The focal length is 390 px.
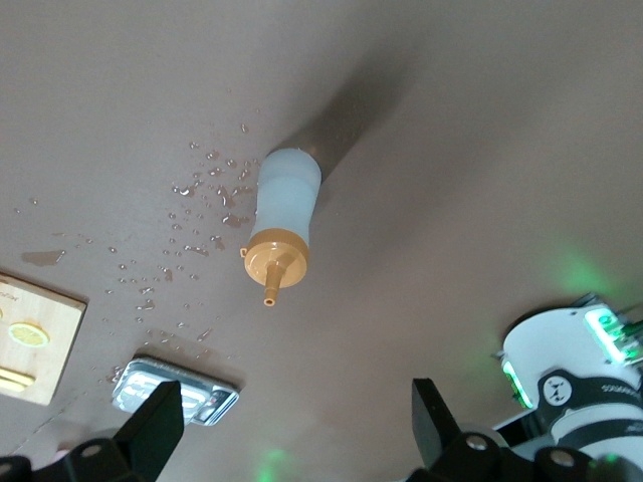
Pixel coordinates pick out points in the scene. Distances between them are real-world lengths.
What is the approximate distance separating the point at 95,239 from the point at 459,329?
0.55m

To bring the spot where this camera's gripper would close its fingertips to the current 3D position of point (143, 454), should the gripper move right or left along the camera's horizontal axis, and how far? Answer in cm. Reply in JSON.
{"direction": "left", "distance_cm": 4.4}

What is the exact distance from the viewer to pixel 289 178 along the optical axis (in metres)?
0.39

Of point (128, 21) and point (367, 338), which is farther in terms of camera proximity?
point (367, 338)

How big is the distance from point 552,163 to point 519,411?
1.867ft

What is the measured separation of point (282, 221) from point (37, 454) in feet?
3.43

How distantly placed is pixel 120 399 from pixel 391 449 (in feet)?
1.95

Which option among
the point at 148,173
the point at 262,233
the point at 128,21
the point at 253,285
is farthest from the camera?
the point at 253,285

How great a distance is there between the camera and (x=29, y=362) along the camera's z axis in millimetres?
665

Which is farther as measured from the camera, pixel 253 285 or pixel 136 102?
pixel 253 285

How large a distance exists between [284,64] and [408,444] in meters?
0.84

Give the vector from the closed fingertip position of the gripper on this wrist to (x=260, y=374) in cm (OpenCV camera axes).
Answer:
(-10.5, 18.1, 54.7)

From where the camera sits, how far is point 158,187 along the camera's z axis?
1.526 ft

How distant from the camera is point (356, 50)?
1.208 ft

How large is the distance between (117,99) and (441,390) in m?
0.70

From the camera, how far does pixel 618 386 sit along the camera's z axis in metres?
0.50

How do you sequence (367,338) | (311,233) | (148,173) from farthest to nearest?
(367,338) → (311,233) → (148,173)

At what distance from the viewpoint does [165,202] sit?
1.570ft

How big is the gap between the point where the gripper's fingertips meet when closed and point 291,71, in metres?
0.32

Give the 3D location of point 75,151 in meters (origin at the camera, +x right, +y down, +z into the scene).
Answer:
(-0.281, -0.104, 0.436)

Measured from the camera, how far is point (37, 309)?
581 mm

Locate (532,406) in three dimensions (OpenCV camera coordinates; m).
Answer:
(0.301, 0.236, 0.555)

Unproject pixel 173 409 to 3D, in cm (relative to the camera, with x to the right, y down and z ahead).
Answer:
(-5.5, 6.1, 14.1)

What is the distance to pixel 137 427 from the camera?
0.12m

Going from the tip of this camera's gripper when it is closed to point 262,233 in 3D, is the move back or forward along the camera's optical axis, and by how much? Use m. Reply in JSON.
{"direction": "forward", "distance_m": 0.161}

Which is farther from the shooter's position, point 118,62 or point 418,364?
point 418,364

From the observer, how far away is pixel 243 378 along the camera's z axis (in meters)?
0.72
